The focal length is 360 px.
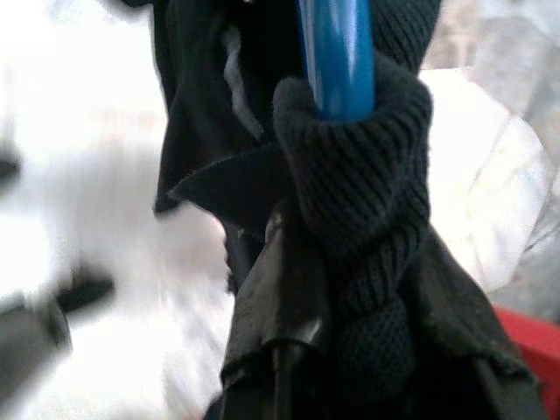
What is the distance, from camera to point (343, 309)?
5.9cm

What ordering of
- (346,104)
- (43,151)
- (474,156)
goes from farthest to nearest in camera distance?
(474,156), (43,151), (346,104)

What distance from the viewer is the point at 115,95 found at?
687 mm

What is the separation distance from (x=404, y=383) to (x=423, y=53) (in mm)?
63

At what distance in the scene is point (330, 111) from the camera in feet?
0.200

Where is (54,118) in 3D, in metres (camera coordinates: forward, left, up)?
(0.651, 0.416, 0.162)

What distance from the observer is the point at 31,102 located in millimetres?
637

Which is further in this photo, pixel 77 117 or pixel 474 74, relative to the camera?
pixel 474 74

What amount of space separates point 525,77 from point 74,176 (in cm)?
125.4

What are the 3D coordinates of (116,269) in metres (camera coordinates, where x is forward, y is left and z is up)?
(0.664, 0.307, -0.119)

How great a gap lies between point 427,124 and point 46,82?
777 mm

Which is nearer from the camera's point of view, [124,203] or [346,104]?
[346,104]

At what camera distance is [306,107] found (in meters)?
0.064

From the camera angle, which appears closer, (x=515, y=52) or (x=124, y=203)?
(x=124, y=203)

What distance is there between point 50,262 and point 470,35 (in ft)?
3.865

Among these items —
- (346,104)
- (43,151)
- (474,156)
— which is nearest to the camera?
(346,104)

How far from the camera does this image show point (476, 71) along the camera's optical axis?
1.006m

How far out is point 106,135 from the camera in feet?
2.233

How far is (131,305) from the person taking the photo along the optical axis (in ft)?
2.197

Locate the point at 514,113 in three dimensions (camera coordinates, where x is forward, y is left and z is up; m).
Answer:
(1.056, -0.700, 0.279)

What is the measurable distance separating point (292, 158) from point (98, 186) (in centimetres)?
70.1

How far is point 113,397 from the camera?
0.647 m
